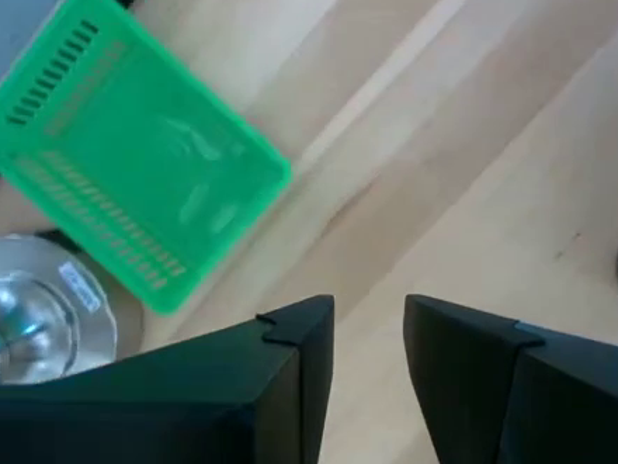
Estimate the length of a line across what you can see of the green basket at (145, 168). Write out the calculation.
True size ≈ 14.4 cm
Edge pixels: (24, 57), (232, 245)
Apparent size = √((232 − 24)² + (245 − 57)²) = 280 px
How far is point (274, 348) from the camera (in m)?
0.06
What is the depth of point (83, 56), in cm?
25.5
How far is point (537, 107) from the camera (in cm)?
27.3
